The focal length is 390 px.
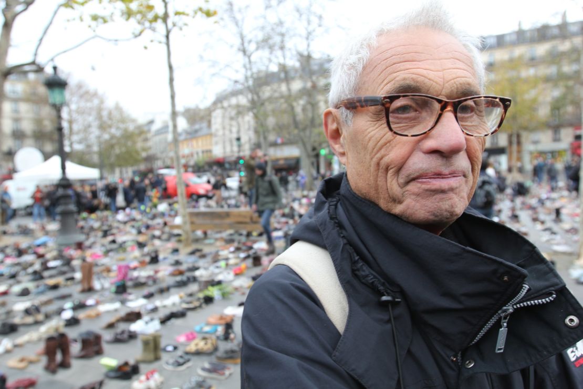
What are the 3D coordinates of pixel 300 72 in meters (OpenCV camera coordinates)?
(0.45, -6.34, 20.25)

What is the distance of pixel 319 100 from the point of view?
2009 centimetres

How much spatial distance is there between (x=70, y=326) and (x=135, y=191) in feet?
57.1

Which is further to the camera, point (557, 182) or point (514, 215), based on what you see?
point (557, 182)

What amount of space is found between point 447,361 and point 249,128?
30.9 meters

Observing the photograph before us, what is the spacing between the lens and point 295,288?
0.97m

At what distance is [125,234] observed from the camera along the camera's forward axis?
1364 centimetres

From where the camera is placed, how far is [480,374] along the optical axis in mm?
975

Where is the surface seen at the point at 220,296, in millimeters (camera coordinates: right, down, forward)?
(-1111, 1599, 6133)

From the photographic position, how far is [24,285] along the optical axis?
750 centimetres

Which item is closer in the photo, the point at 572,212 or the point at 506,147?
the point at 572,212

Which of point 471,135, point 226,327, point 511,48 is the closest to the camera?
point 471,135

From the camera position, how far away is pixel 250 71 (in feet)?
70.0

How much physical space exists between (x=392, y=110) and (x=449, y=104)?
0.16 metres

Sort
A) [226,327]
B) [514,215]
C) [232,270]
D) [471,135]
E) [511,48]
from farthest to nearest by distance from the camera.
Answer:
[511,48] > [514,215] > [232,270] > [226,327] > [471,135]

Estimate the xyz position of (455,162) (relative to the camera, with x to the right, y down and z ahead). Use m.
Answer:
(0.45, -0.09, 1.08)

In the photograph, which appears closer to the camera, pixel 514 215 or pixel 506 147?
pixel 514 215

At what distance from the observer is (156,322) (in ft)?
16.5

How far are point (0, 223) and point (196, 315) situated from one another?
1621cm

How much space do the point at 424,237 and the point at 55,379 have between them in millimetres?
4326

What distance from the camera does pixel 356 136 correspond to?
1177 millimetres

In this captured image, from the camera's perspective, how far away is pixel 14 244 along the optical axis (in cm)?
1198

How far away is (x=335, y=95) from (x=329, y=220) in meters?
0.42
